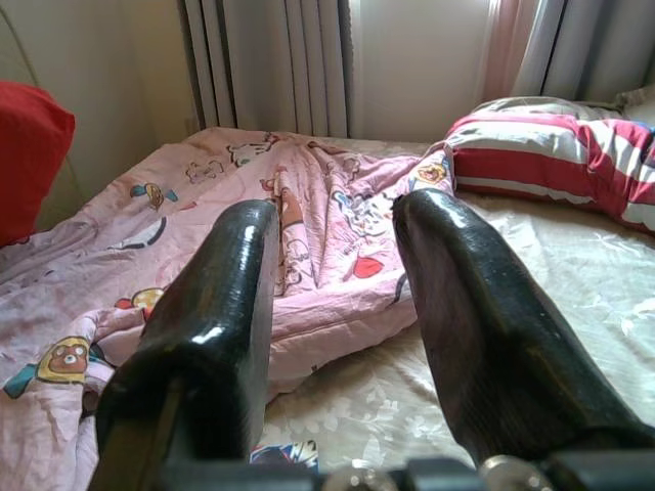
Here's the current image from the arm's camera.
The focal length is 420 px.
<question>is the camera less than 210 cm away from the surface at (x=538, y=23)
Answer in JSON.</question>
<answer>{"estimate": true}</answer>
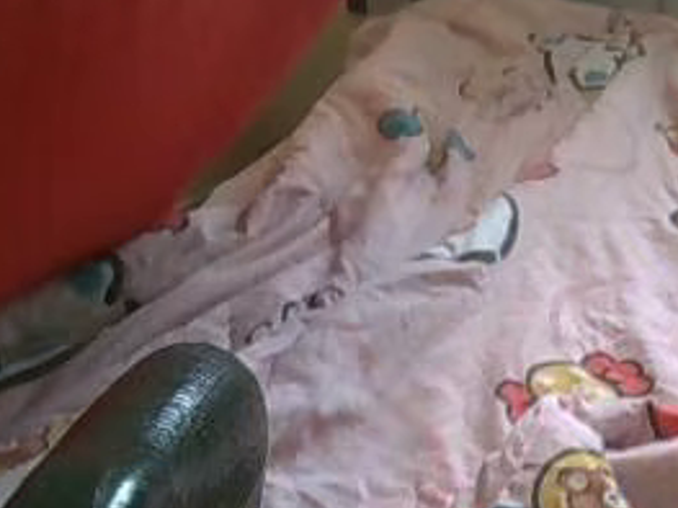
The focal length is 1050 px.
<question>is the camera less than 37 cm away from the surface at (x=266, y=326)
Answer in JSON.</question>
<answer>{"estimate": false}</answer>
